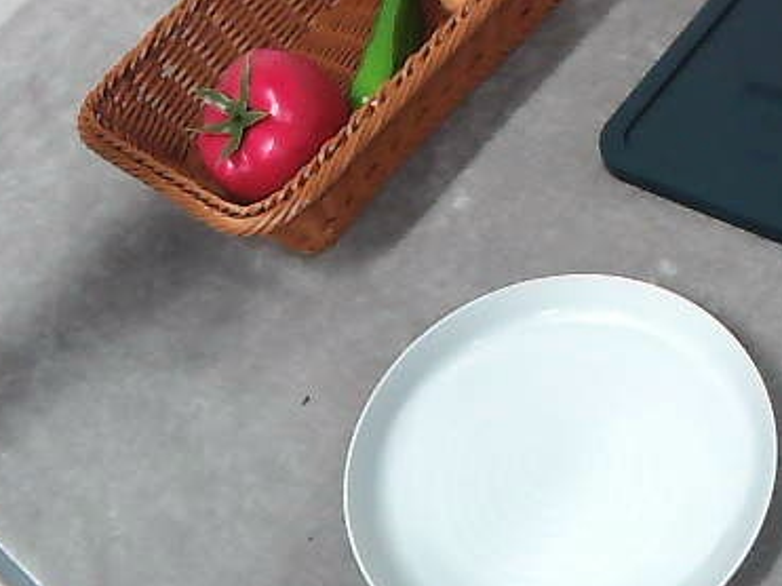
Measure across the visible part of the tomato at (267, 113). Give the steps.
Actual size ≈ 8.2 cm
Edges: (208, 173), (318, 63)
Size in pixels = √((318 - 208)² + (173 - 63)²) = 156 px
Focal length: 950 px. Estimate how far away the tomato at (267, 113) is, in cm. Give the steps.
Distance from the camera = focal length × actual size / size in pixels = 950 × 8.2 / 156 = 49.9 cm
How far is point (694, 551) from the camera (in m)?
0.37
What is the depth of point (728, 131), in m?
0.47
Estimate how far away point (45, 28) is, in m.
0.72
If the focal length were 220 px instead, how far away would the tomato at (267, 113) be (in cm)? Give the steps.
Distance from the camera = focal length × actual size / size in pixels = 220 × 8.2 / 156 = 11.6 cm
